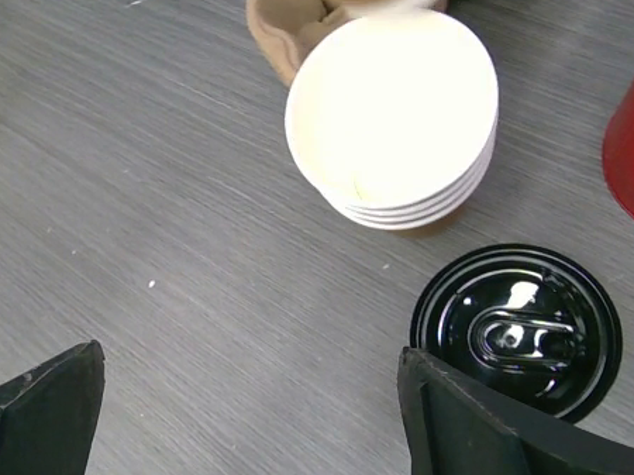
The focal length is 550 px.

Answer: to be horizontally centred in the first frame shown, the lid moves left.
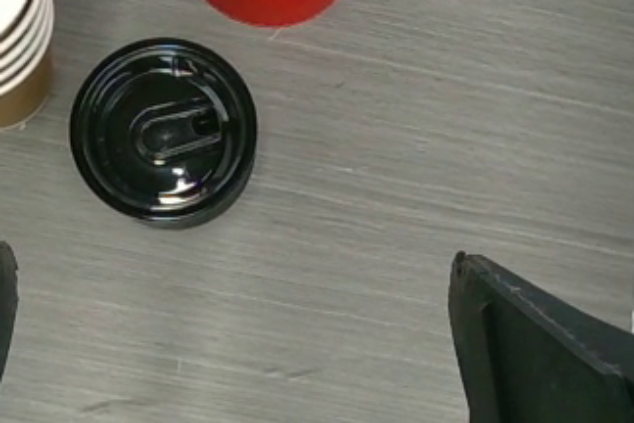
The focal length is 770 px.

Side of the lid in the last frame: left.
